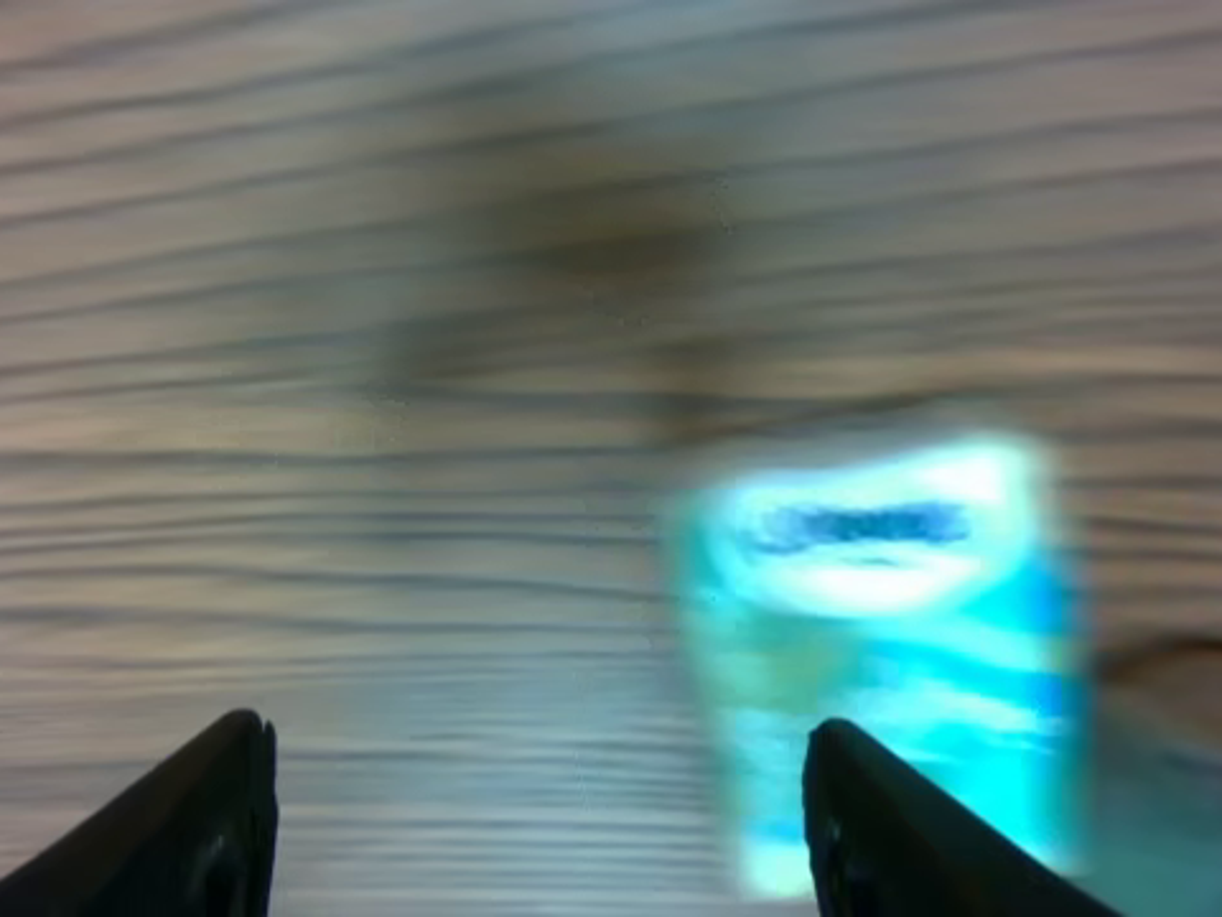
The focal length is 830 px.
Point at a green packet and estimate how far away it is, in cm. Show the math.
Position in the image: (864, 543)
Edge pixels: (697, 680), (1074, 636)
Size in the image = √((1074 - 697)² + (680 - 636)²) = 380 px
Real size ≈ 6.9 cm
Depth = focal length · real size / size in the image = 830 · 6.9 / 380 = 15.1 cm
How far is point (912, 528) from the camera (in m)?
0.143
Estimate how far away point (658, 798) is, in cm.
16.3
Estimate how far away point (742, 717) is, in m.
0.156
